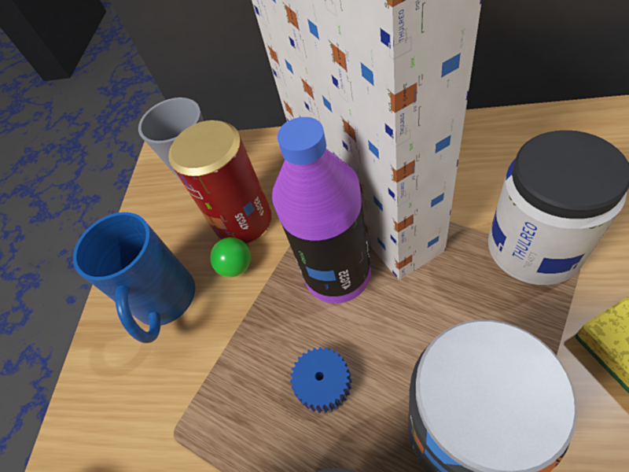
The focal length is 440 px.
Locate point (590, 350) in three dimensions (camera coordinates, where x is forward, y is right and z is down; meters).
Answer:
(0.353, 0.220, 0.091)

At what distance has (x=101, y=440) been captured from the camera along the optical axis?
0.39 metres

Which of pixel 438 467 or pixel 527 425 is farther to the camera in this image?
pixel 438 467

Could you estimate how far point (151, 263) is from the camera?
37.6 cm

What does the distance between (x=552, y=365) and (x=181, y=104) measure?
1.416ft

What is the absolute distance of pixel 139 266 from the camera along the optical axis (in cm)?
36.5

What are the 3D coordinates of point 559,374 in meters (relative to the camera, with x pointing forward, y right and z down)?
(0.231, 0.128, 0.073)

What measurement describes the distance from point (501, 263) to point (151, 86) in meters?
1.91

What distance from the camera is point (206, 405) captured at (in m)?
0.38

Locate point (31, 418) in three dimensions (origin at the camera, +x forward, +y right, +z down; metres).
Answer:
(1.196, -0.765, 0.493)

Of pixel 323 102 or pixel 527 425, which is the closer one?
pixel 527 425

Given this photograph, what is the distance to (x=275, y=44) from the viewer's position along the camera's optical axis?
1.214ft

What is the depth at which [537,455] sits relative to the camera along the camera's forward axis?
0.21m

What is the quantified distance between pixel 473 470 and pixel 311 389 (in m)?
0.16

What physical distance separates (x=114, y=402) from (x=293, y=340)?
173mm

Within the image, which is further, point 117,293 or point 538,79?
point 538,79

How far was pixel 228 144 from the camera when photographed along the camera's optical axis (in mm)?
384

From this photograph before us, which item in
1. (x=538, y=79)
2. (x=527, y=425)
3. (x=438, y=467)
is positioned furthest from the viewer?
(x=538, y=79)

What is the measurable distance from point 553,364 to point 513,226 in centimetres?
14.0

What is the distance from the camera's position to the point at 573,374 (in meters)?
0.35

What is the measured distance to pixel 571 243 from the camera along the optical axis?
328 millimetres

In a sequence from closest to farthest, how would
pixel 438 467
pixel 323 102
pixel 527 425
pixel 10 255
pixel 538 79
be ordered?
1. pixel 527 425
2. pixel 438 467
3. pixel 323 102
4. pixel 538 79
5. pixel 10 255

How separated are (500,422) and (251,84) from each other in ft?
1.84
